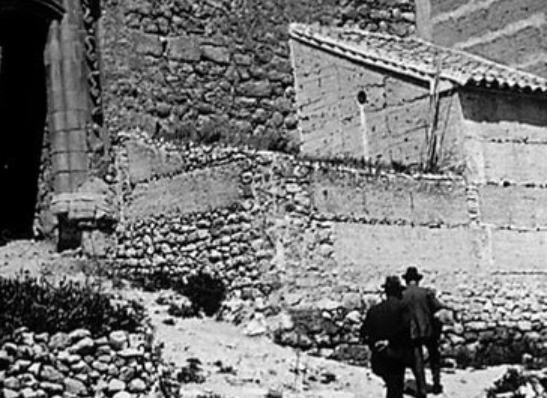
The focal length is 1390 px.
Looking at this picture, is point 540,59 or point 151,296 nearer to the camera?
point 151,296

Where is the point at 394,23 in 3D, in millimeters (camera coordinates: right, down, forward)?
(2131, -3108, 24641)

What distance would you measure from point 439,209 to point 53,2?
651 cm

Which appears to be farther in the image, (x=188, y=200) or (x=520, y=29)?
(x=520, y=29)

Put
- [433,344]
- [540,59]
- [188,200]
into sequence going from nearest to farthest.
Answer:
1. [433,344]
2. [188,200]
3. [540,59]

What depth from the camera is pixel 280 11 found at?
2326cm

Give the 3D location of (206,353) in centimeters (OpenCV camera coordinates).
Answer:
(-80, 186, 1668)

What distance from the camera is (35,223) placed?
20835 millimetres

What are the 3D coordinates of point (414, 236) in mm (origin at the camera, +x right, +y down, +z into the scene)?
(1932, 515, 19375)

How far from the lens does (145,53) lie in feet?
70.7

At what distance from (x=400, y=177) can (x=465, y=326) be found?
7.48ft

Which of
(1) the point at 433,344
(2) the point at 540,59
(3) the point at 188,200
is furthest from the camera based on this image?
(2) the point at 540,59

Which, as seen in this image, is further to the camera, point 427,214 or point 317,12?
point 317,12

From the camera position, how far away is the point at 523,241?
2078 centimetres

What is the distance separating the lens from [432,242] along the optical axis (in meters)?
19.6

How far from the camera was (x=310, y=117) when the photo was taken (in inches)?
894

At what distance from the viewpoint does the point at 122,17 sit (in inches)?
844

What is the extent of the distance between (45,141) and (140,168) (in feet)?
5.40

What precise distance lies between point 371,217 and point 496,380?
3569 mm

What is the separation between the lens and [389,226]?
62.7 feet

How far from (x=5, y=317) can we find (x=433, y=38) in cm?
1325

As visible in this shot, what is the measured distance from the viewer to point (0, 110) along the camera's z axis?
23.0m

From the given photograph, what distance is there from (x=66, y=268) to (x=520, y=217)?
6745mm
